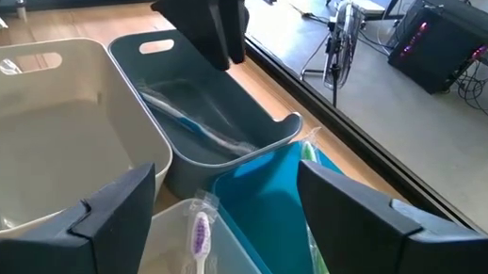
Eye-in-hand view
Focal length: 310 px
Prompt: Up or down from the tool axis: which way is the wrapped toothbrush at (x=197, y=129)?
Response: Down.

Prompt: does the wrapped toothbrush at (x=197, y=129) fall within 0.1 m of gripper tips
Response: No.

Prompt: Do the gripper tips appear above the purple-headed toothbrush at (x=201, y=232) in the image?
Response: Yes.

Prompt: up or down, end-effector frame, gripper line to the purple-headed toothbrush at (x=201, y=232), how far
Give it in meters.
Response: Down 0.090 m.

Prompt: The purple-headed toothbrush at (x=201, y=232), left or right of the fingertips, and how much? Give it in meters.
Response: Left 0.012 m.

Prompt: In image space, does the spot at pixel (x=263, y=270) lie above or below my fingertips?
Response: Below.

